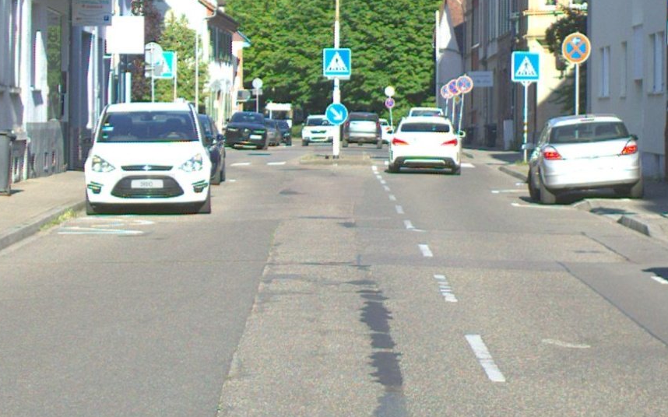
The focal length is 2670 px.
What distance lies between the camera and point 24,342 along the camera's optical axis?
17272mm

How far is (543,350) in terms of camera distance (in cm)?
1753

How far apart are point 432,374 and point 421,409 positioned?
6.41 ft

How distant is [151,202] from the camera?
3813 cm

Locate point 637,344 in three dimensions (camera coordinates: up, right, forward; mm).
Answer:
(-906, 2039, 18030)

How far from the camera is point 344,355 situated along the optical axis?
55.5 feet

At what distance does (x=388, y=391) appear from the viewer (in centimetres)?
1495

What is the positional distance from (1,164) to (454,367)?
1097 inches

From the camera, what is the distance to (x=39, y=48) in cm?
4990

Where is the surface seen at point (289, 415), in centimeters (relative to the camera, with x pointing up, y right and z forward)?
(-106, -23, 1377)

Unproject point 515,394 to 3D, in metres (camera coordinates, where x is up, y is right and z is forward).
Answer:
(-1.02, 1.01, 14.88)

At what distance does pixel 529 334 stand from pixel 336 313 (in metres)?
1.82

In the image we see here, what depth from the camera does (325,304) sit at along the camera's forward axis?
20.8 m

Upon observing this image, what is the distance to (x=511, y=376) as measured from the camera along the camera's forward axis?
620 inches

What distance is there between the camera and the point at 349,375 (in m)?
15.6
